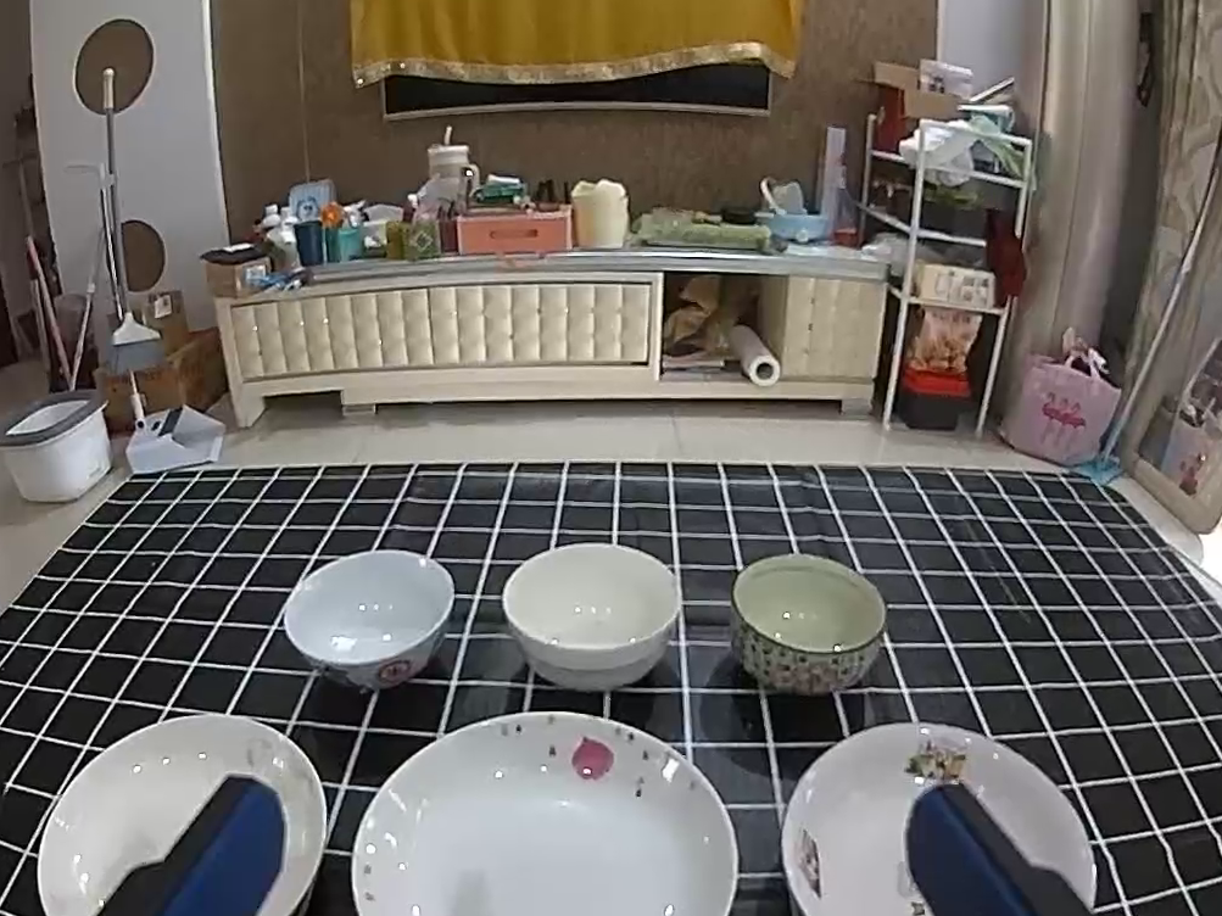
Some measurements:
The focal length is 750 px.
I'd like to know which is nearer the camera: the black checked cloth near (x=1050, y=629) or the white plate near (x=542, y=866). Looks like the white plate.
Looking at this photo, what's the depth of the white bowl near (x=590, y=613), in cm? Depth: 51.2 cm.
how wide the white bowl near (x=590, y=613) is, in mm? I'd estimate 109 mm.
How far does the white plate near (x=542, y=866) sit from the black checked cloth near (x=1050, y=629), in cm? Looks like 43.9 cm.
